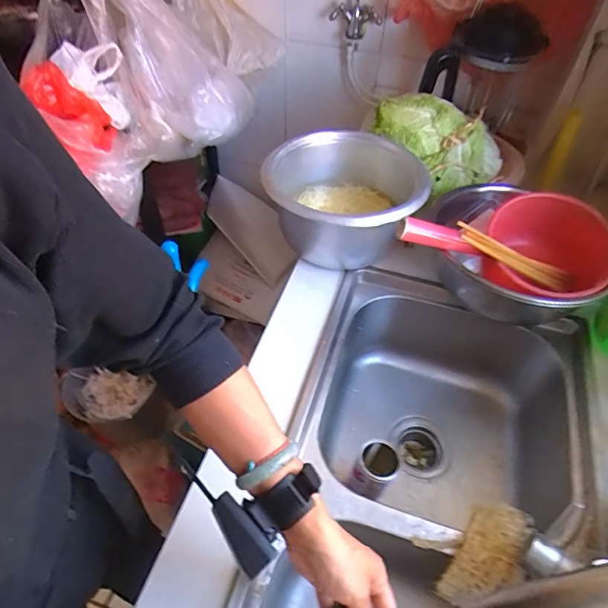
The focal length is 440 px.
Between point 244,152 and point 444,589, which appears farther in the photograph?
point 244,152

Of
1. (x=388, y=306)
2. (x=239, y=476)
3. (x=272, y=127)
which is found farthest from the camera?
(x=272, y=127)

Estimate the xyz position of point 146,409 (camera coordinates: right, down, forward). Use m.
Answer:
(-0.456, 0.305, 1.272)

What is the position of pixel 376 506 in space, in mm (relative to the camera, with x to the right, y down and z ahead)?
(90, 251, 544)

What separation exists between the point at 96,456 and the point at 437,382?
611 mm

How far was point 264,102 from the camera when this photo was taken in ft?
4.165

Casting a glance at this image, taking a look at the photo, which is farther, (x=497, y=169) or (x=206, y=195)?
(x=206, y=195)

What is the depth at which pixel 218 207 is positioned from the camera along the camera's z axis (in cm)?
145.7

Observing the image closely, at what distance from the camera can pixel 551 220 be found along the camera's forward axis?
696 mm

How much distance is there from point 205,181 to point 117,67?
588 millimetres

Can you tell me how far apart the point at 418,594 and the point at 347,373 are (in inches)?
14.37

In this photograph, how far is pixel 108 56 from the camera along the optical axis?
0.867 m

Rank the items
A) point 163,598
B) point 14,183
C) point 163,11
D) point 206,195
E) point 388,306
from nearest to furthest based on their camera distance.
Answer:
point 14,183, point 163,598, point 388,306, point 163,11, point 206,195

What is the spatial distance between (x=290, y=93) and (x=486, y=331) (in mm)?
884

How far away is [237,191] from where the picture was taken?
1.427 metres

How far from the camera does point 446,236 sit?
63.8 cm

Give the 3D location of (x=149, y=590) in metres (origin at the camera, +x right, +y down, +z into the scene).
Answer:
(-0.168, 0.310, 0.475)

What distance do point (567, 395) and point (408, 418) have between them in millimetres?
261

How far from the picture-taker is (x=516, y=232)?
0.739 meters

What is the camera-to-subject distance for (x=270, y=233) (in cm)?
142.5

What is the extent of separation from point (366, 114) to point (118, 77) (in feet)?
2.055

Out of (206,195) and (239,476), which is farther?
(206,195)

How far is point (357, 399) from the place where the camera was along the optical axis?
2.663 feet
